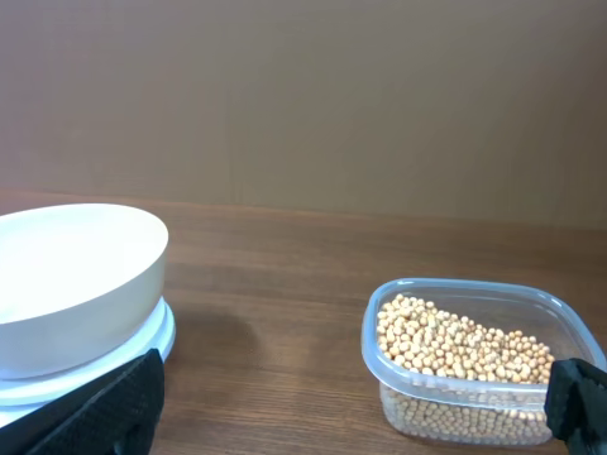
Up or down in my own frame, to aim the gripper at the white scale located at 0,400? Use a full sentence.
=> For pointing at the white scale located at 0,400, the required vertical shift in the gripper's frame is down.
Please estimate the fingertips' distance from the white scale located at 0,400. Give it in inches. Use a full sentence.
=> Right now, the white scale located at 0,400 is 11.5 inches from the gripper tips.
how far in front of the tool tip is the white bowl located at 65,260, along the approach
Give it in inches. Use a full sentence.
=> The fingertips would draw even with the white bowl located at 65,260 after a forward move of 9.5 inches.
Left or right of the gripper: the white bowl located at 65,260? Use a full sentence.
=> The side of the gripper that the white bowl located at 65,260 is on is the left.
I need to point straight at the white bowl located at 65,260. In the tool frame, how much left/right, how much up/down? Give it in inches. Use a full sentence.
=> Aligning the claw with the white bowl located at 65,260 in the gripper frame takes 10.5 inches to the left and 4.2 inches down.
